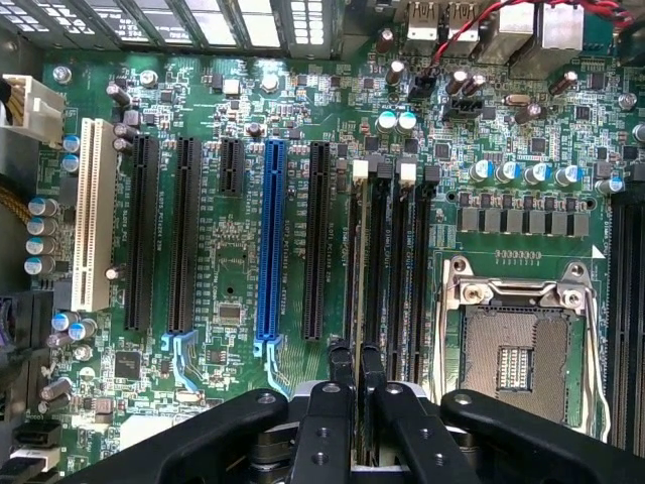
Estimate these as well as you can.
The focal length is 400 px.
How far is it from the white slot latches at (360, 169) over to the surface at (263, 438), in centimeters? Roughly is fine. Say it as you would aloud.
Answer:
eleven centimetres
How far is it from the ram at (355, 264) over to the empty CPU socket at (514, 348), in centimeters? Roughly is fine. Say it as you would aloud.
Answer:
eight centimetres
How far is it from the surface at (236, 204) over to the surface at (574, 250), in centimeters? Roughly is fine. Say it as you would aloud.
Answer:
sixteen centimetres
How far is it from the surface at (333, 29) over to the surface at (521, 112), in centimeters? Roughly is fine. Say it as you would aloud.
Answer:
nine centimetres
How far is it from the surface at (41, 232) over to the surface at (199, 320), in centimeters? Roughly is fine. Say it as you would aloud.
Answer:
eight centimetres
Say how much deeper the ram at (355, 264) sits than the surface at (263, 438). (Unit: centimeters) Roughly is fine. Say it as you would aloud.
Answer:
nine centimetres
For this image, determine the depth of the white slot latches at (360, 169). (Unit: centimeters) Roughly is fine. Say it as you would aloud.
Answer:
seventeen centimetres
